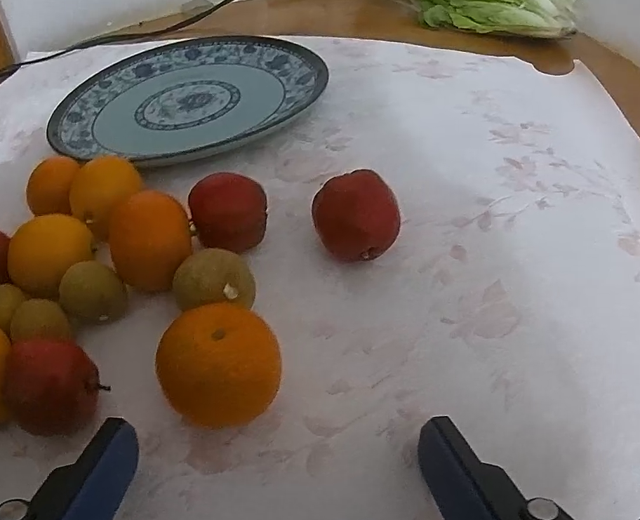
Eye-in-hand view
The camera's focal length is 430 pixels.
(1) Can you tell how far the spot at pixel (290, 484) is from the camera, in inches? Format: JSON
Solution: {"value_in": 4.3}
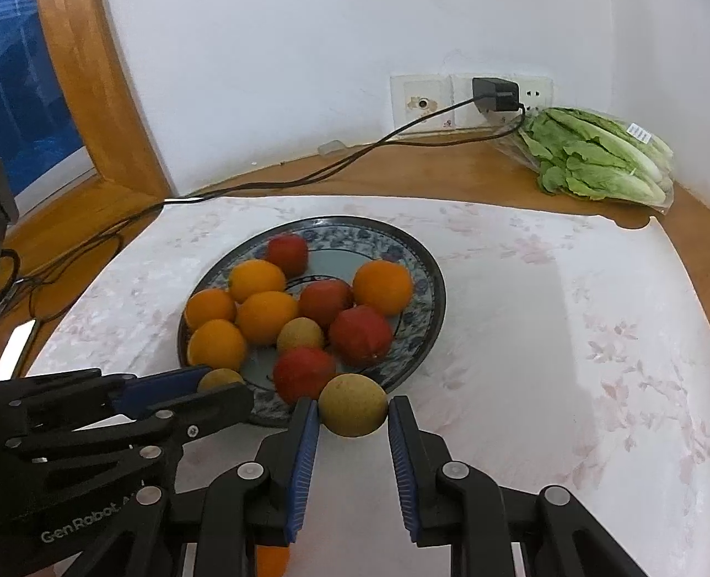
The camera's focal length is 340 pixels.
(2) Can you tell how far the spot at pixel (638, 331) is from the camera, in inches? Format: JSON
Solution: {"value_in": 6.5}
